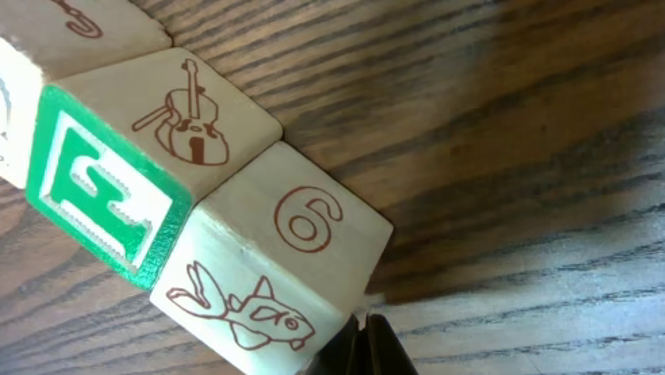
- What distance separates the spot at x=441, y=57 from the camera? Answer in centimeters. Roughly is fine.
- 7 cm from the camera.
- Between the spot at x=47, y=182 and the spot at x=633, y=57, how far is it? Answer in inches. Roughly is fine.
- Just about 4 in.
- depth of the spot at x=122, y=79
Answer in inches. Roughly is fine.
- About 3 in from the camera.
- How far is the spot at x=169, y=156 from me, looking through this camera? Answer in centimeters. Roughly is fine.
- Around 7 cm.
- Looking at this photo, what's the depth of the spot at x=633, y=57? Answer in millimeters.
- 64 mm, roughly.
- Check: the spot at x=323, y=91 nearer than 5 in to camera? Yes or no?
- Yes
